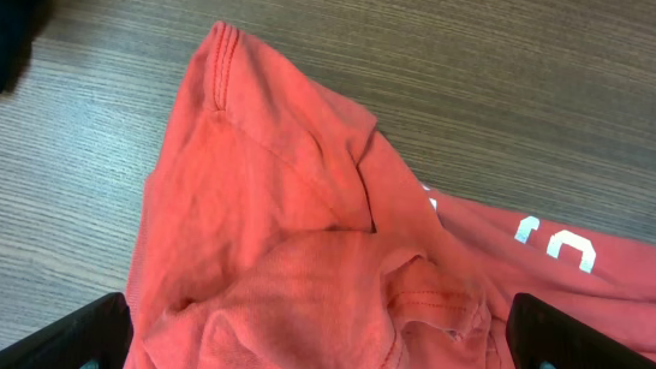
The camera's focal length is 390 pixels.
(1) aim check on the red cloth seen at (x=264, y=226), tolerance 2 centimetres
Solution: no
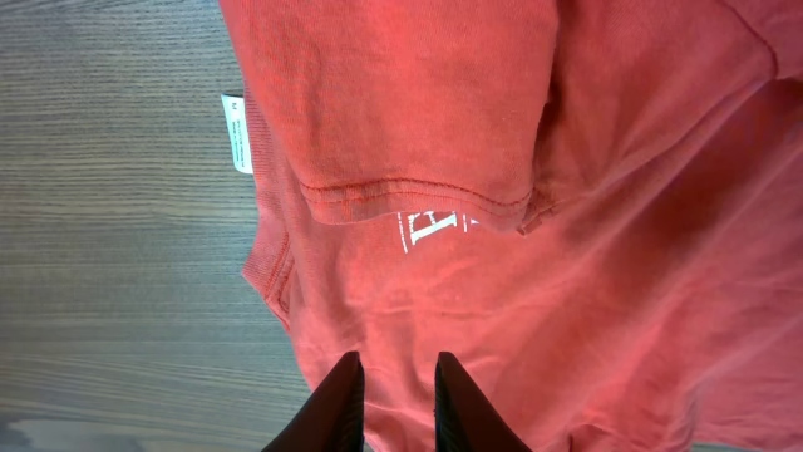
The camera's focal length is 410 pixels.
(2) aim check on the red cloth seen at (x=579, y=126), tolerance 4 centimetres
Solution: no
